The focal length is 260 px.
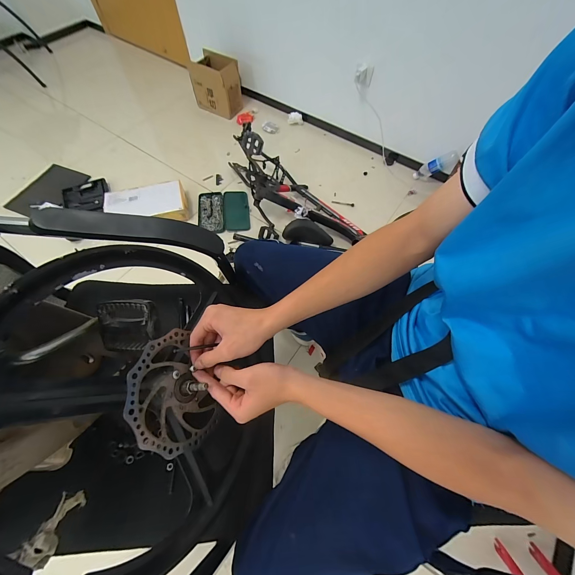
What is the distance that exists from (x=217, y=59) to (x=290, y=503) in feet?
6.640

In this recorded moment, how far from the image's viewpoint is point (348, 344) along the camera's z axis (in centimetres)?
48.4

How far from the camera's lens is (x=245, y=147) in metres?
1.164

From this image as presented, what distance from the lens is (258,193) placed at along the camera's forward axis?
1143 mm

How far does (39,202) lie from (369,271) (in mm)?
1585

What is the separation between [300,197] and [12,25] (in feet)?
7.230

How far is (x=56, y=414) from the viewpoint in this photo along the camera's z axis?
266 mm

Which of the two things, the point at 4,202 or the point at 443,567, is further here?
the point at 4,202

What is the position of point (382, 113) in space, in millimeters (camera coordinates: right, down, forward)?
(546, -998, 1483)

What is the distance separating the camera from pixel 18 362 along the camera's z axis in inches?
10.53

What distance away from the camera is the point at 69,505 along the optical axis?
38.2 cm

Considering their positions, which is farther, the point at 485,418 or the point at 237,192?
the point at 237,192

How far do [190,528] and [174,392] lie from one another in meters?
0.199

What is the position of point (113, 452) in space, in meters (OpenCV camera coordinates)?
(-0.307, 0.291, 0.456)

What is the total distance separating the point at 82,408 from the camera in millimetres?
285

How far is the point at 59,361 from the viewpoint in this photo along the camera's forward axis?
32.8 centimetres

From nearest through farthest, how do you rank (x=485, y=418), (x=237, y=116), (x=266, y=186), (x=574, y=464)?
(x=574, y=464) < (x=485, y=418) < (x=266, y=186) < (x=237, y=116)

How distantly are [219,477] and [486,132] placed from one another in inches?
22.36

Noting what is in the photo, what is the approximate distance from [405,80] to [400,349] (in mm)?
1629

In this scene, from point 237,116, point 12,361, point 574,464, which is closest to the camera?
point 574,464

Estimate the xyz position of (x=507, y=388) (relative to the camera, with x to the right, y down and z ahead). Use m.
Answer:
(0.240, 0.110, 0.282)

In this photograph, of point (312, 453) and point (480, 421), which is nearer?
point (480, 421)

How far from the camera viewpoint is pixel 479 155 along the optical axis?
0.248 m
